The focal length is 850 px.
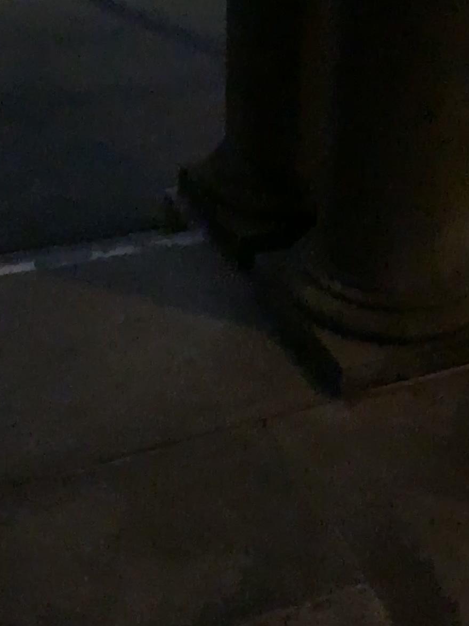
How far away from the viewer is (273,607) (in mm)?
1592

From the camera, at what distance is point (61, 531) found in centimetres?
174

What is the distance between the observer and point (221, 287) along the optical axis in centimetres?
253

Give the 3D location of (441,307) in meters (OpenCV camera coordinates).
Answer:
(0.53, -0.01, 2.16)

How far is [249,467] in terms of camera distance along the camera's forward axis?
6.23 ft

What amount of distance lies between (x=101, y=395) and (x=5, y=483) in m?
0.34

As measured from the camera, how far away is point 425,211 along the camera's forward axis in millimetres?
2013

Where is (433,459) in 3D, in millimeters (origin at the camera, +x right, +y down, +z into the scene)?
(456, 336, 1921)

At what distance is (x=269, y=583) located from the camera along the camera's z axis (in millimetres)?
1638

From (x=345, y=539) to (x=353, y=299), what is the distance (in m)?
0.64

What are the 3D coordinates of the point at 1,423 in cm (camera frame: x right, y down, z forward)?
(-54, 26, 200)

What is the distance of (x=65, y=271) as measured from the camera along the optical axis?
259 centimetres

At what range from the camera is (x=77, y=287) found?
98.7 inches

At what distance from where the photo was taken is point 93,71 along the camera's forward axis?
4.63 m
